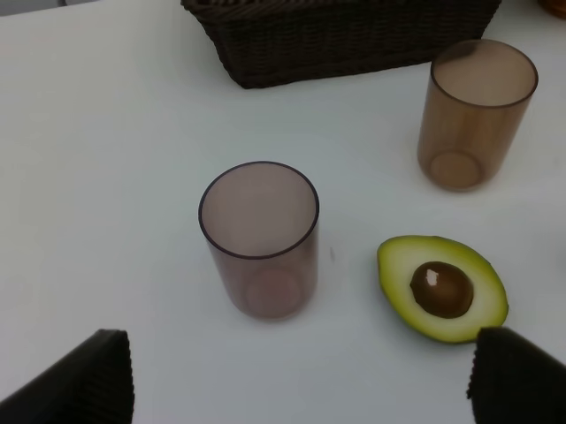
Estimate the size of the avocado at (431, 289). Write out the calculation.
Actual size ≈ 7.6 cm
Edges: (383, 289), (504, 289)
Apparent size = 504 - 383 = 121 px
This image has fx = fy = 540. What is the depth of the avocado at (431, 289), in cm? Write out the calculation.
Distance = focal length · actual size / apparent size = 540 · 7.6 / 121 = 33.9 cm
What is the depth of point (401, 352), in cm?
36.5
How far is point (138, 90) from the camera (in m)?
0.53
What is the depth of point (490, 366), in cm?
10.7
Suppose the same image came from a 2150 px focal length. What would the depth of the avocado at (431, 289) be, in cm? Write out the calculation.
Distance = focal length · actual size / apparent size = 2150 · 7.6 / 121 = 135.0 cm
